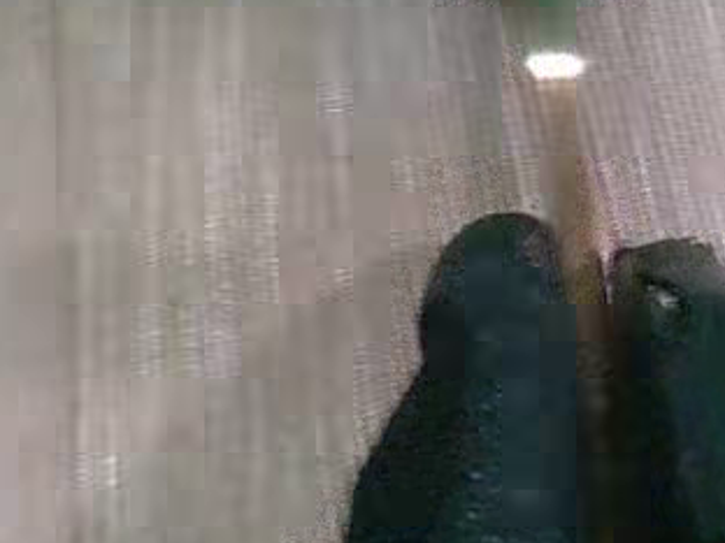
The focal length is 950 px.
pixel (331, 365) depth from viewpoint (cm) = 12.1
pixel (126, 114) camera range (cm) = 13.4
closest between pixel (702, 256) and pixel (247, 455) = pixel (702, 256)
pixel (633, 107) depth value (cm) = 12.2
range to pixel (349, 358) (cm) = 12.1
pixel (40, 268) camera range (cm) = 13.0
